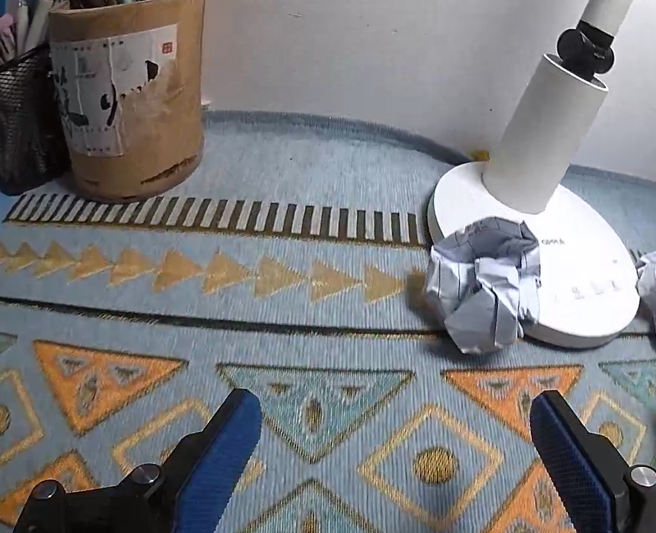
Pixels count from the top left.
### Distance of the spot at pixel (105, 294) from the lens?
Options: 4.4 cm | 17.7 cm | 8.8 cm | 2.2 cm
17.7 cm

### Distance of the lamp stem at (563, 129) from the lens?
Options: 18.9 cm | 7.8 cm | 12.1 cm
18.9 cm

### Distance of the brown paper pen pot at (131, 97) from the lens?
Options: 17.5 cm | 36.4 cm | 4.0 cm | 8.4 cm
17.5 cm

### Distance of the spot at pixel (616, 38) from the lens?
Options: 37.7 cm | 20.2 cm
20.2 cm

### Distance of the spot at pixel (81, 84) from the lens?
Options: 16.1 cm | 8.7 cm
16.1 cm

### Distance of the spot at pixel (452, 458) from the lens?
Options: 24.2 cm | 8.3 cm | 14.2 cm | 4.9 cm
14.2 cm

